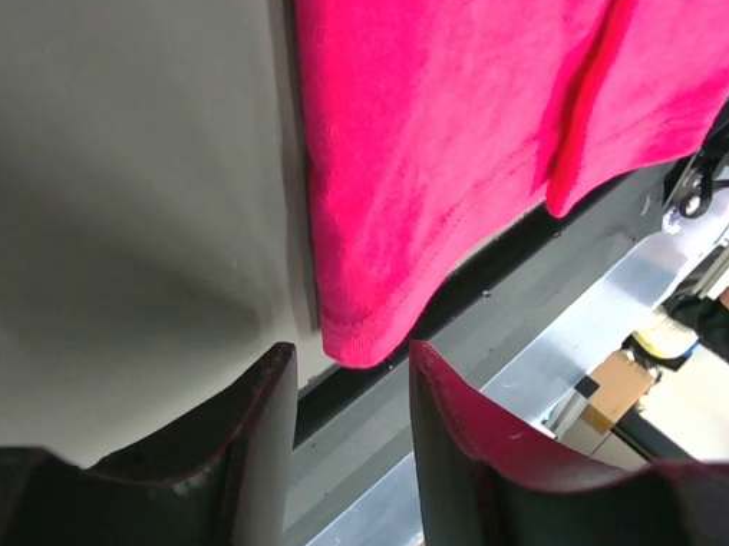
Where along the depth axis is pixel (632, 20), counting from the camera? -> 15.3 centimetres
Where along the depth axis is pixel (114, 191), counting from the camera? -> 8.8 centimetres
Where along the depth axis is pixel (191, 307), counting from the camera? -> 12.0 centimetres
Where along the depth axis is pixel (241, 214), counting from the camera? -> 11.3 centimetres
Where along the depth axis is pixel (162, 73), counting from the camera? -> 8.2 centimetres
